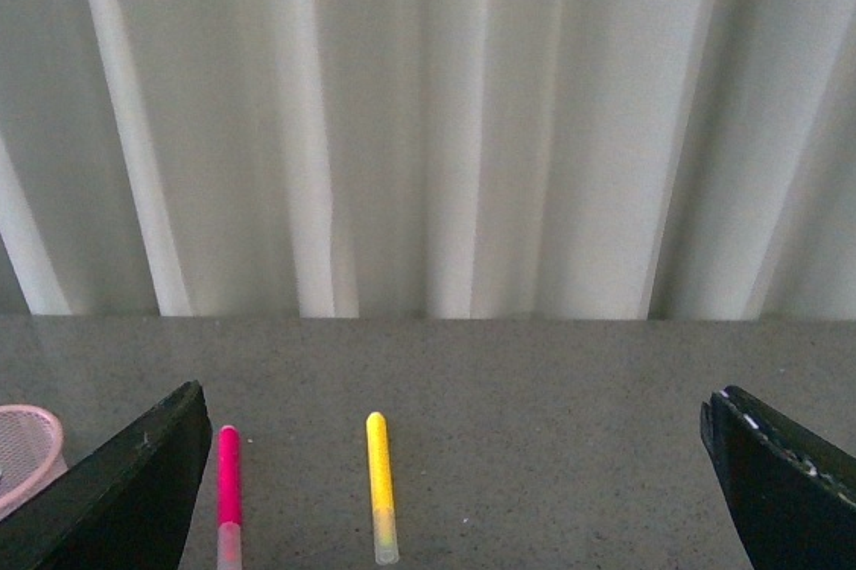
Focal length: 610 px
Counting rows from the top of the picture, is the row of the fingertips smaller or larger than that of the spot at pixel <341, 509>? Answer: smaller
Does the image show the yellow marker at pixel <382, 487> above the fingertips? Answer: no
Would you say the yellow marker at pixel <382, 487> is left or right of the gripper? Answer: left
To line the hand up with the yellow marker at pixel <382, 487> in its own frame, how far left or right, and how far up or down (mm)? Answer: left: 20 and down: 293
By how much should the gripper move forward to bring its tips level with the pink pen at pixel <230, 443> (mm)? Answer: 273
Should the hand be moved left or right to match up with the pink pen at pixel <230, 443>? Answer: left
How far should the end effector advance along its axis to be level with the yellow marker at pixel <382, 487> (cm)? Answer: 22.8
